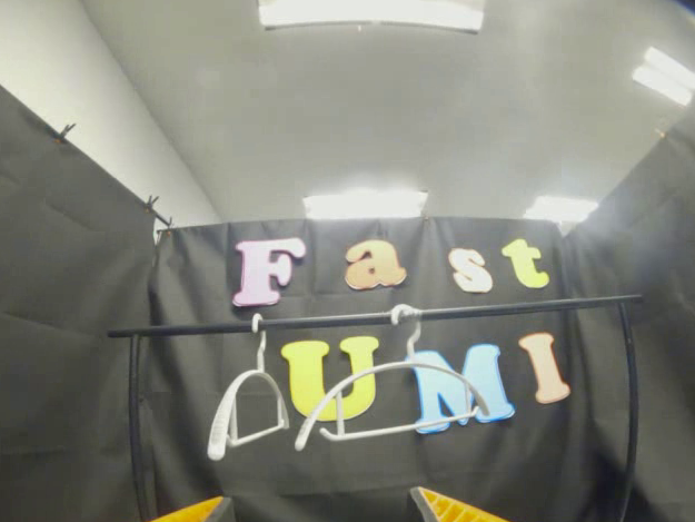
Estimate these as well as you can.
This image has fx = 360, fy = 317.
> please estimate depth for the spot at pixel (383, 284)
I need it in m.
1.45 metres
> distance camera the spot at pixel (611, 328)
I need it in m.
1.03 metres
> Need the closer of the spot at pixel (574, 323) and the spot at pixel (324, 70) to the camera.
The spot at pixel (574, 323)
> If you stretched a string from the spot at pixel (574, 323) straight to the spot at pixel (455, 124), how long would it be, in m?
1.95 metres
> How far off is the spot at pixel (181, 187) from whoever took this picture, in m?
2.61 metres
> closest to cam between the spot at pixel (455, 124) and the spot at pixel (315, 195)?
The spot at pixel (455, 124)
